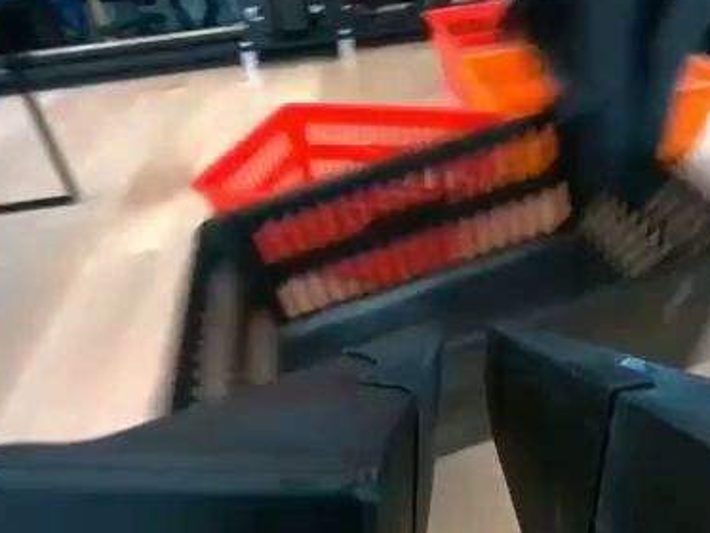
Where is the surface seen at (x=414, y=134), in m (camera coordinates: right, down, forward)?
(0.037, -0.082, 0.379)

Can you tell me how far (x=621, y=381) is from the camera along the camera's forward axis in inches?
2.45

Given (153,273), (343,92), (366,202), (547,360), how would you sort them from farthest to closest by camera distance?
(343,92) → (153,273) → (366,202) → (547,360)

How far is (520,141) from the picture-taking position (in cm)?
28.5

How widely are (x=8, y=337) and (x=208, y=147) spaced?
0.255 meters

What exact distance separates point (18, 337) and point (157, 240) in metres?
0.106

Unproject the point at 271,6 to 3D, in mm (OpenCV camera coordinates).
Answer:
(-92, -289, 685)

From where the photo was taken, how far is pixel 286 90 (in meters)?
0.659

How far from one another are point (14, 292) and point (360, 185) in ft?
0.830

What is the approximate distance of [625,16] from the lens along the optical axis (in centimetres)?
20.1

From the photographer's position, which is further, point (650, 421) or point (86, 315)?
point (86, 315)

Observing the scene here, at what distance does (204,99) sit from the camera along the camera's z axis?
673 millimetres

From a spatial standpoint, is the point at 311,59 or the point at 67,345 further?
the point at 311,59

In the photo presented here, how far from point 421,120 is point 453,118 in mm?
21

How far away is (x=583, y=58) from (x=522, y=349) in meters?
0.162

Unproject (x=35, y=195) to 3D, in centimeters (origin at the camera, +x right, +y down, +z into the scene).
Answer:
(-26.1, -5.9, 52.5)

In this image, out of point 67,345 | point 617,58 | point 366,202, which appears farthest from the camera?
point 67,345

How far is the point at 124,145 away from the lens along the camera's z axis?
59.6 centimetres

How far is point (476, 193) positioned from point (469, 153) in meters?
0.020

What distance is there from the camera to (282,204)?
10.97 inches

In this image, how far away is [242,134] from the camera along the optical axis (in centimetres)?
57.6

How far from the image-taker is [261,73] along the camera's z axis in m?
0.722
